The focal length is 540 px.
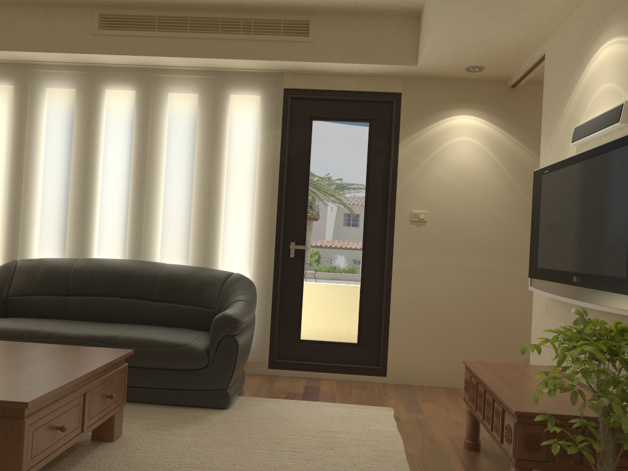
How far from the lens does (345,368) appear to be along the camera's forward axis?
462cm

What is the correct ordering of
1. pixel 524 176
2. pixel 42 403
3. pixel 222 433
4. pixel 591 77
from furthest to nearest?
pixel 524 176 → pixel 222 433 → pixel 591 77 → pixel 42 403

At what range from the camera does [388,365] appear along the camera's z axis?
15.1 feet

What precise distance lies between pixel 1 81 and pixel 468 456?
481 centimetres

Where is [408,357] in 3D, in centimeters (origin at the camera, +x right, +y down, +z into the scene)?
(80, 103, 459)

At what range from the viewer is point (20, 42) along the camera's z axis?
452 cm

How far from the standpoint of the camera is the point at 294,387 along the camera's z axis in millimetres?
4285

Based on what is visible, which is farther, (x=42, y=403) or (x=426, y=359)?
(x=426, y=359)

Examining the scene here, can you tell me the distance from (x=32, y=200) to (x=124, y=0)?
1883 millimetres

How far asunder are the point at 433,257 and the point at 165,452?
267cm

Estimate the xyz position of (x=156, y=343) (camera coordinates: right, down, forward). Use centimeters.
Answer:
(-106, 73, 365)

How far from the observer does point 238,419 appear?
3445mm

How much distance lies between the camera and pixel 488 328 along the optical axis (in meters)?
4.56

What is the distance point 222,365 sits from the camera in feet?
11.9

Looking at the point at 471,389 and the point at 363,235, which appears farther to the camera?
the point at 363,235

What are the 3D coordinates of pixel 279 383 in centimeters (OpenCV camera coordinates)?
(-27, 120, 439)

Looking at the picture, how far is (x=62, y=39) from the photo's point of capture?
4500mm

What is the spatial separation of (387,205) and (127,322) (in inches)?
91.0

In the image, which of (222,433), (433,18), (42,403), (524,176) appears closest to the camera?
(42,403)

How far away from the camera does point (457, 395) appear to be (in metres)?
4.31

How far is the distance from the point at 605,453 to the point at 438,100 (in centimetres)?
326

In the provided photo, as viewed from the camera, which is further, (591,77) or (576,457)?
(591,77)

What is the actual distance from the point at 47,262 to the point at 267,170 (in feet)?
6.41
